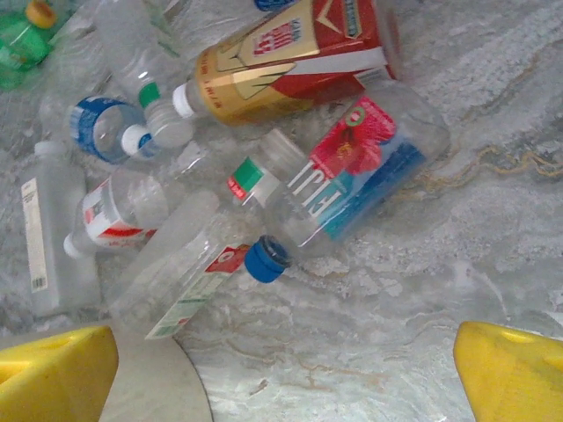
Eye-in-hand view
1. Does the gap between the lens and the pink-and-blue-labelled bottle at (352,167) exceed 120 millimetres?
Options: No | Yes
Yes
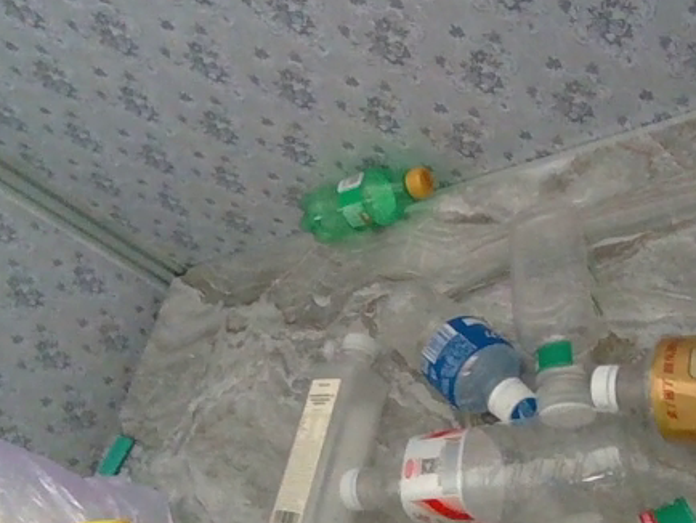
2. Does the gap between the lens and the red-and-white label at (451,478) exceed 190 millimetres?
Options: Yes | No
Yes
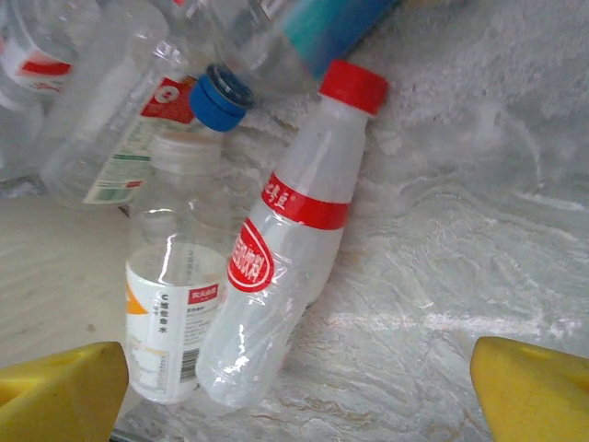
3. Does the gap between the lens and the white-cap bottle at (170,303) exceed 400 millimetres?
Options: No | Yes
No
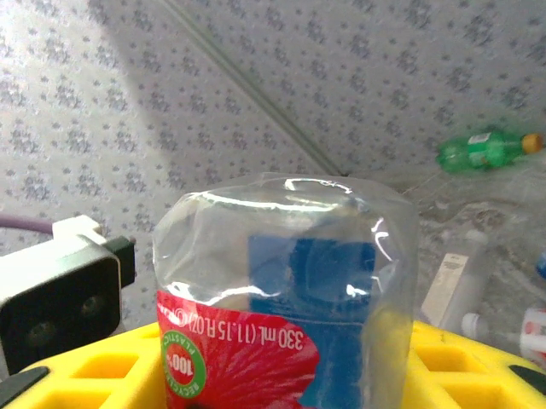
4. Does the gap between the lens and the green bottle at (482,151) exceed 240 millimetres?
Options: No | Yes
Yes
